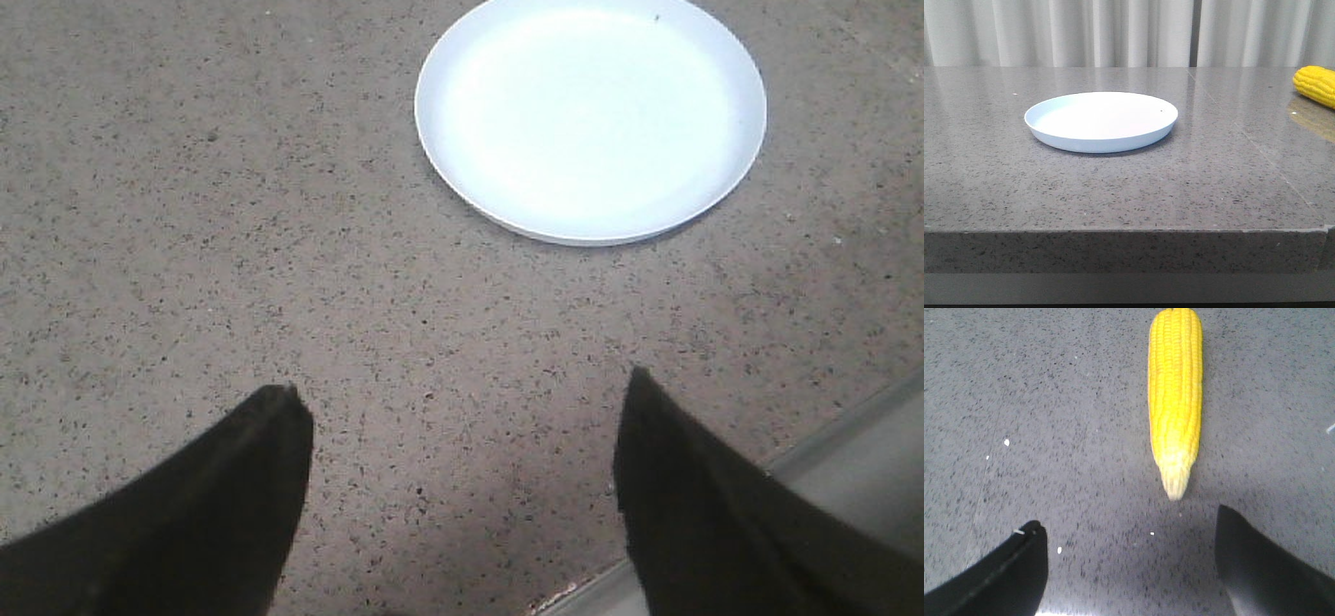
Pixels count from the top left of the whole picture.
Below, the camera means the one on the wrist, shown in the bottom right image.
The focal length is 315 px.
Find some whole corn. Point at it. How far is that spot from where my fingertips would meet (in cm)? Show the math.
Where the fingertips would meet: pixel (1135, 541), depth ~ 11.7 cm
Whole corn: pixel (1175, 392), depth ~ 27.1 cm
Forward = object depth - fingertip depth = 27.1 - 11.7 = 15.4 cm
Right of the fingertips ~ 3.8 cm
Down from the fingertips ~ -8.5 cm
Distance = sqrt(forward**2 + right**2 + down**2) = sqrt(15.4**2 + 3.8**2 + (-8.5)**2) = 18.0 cm
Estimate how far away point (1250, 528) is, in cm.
10.0
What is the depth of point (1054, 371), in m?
0.324
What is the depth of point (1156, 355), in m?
0.292
